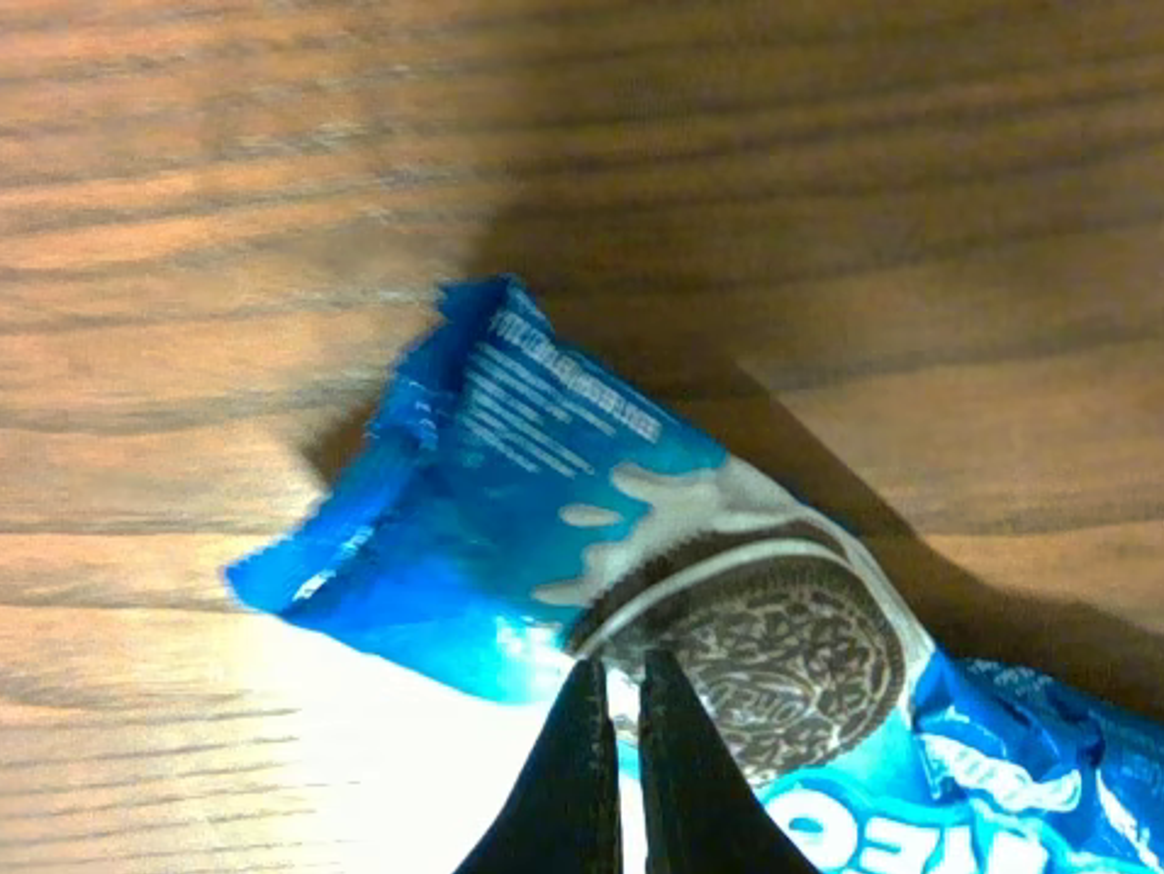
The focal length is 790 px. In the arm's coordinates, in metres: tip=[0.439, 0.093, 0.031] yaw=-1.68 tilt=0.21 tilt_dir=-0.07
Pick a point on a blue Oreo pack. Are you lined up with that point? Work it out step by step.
Blue Oreo pack: pixel (541, 531)
Going straight down, the gripper lands at: (608, 588)
Error right in the picture ~ -0.008 m
Error up in the picture ~ 0.020 m
Picture right, in the arm's axes = (cos(yaw), sin(yaw)) = (cos(-1.68), sin(-1.68)) = (-0.109, -0.994)
Picture up, in the arm's axes = (-sin(yaw), cos(yaw)) = (0.994, -0.109)
Move = error right * picture right + error up * picture up = -0.008 * (-0.109, -0.994) + 0.020 * (0.994, -0.109) = (0.021, 0.006) m
Target = tip + move = (0.439, 0.093) + (0.021, 0.006) = (0.460, 0.099) m
Length of the move = sqrt(0.021**2 + 0.006**2) = 0.022 m
Lined up (within 0.02 m)? 0.022 >= 0.02, so no
